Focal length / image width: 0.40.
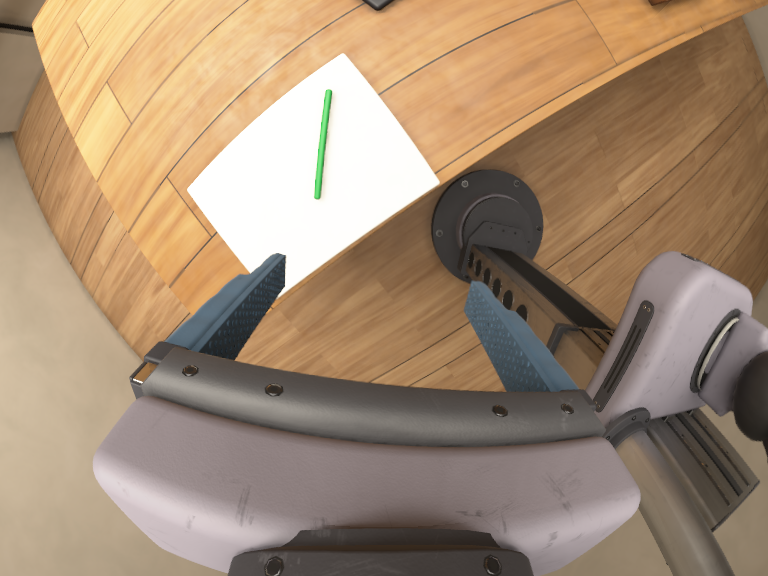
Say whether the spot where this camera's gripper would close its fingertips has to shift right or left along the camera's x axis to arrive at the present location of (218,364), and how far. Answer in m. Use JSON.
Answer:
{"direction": "left", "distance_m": 0.040}

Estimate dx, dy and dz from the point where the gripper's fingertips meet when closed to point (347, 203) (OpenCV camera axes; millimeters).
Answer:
(-48, -117, 211)

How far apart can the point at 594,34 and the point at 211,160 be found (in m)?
0.680

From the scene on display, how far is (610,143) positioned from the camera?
1018 mm

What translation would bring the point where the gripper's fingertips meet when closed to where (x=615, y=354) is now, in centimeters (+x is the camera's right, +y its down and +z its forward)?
(26.9, 7.9, 6.5)

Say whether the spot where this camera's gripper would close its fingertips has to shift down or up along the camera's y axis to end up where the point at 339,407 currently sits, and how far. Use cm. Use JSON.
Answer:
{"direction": "down", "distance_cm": 3.1}

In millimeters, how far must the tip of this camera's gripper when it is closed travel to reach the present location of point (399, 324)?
1153

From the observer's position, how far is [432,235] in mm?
1161

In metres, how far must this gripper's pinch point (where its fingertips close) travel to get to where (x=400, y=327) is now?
1.161

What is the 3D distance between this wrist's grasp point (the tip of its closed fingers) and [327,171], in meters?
0.262

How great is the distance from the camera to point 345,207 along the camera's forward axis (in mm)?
421

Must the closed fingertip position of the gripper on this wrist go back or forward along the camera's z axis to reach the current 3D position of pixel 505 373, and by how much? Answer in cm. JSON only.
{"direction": "back", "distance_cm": 7.0}

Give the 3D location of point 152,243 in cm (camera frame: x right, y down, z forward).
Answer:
(-42.1, -8.1, 43.9)

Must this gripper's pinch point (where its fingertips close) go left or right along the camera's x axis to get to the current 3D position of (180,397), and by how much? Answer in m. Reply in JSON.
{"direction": "left", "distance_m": 0.044}

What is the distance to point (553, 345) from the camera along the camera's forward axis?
1.658ft

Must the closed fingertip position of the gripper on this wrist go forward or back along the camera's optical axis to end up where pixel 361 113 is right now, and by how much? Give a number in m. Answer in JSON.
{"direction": "forward", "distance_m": 0.162}

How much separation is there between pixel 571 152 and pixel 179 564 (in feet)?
8.891

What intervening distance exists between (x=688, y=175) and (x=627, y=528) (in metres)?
2.395

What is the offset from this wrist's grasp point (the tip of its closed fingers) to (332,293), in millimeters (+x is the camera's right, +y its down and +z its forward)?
(-215, 27, 1077)

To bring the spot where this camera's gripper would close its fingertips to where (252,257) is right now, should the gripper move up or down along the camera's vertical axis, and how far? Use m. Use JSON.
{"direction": "up", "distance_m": 0.045}
